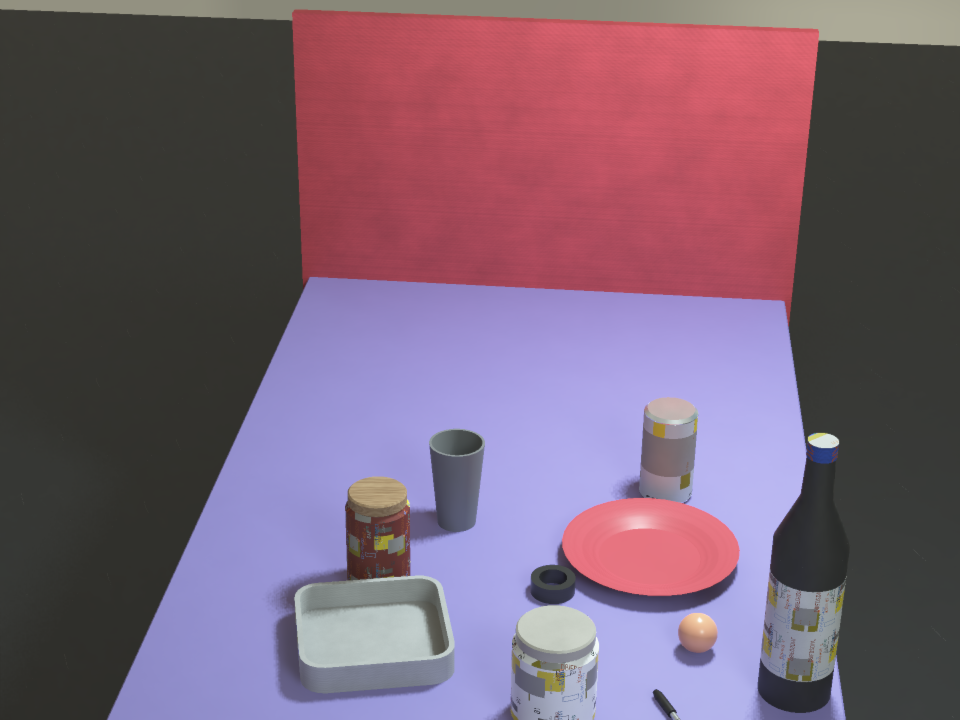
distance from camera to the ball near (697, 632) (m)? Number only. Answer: 1.81
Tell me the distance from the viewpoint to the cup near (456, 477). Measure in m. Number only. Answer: 2.00
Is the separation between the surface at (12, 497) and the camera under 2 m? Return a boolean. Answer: false
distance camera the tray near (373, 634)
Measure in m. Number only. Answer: 1.85
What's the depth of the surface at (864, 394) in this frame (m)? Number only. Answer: 3.74
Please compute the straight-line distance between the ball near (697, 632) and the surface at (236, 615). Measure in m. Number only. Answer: 0.51
